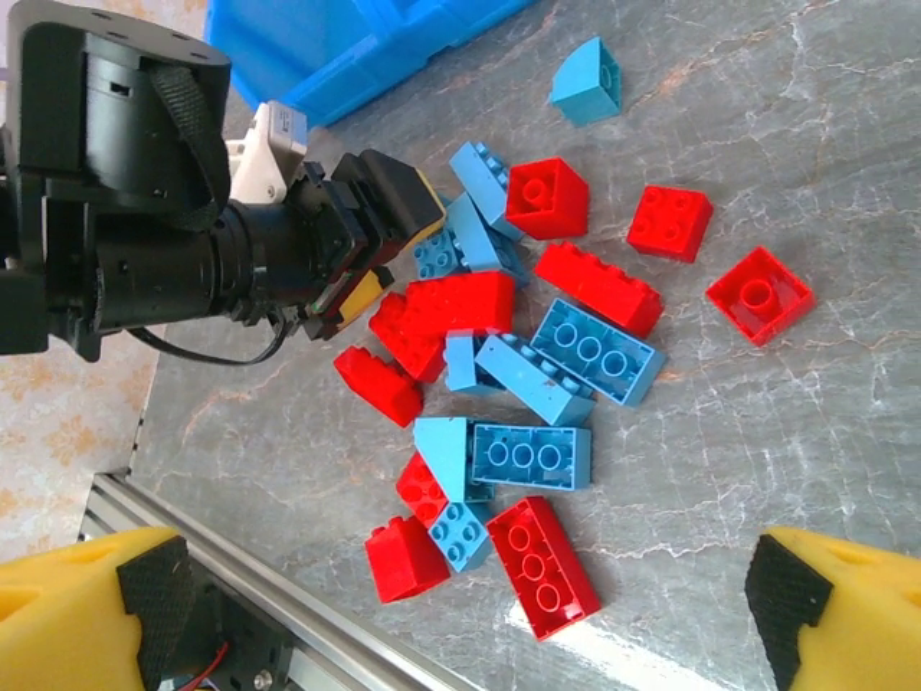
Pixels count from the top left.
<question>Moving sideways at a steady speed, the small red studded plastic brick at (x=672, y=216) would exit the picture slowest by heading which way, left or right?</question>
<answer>left</answer>
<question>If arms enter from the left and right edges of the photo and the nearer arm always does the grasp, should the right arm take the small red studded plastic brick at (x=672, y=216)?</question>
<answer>yes</answer>
